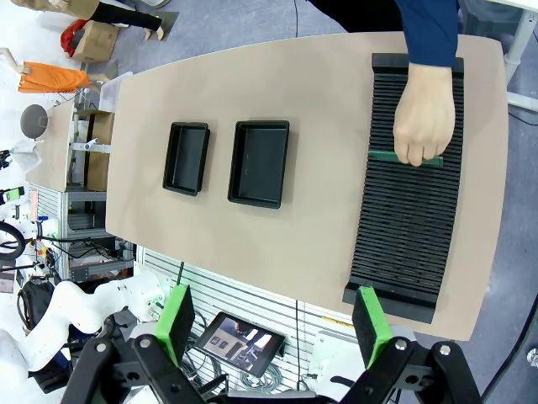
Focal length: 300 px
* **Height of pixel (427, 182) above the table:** 20mm
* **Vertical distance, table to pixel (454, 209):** 19mm
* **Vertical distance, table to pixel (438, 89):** 166mm
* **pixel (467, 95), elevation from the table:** 0mm
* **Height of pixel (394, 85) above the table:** 20mm
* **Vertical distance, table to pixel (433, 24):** 204mm
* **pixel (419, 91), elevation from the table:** 167mm
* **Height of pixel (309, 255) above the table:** 0mm
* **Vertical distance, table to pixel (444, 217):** 21mm
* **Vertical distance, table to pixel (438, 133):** 143mm
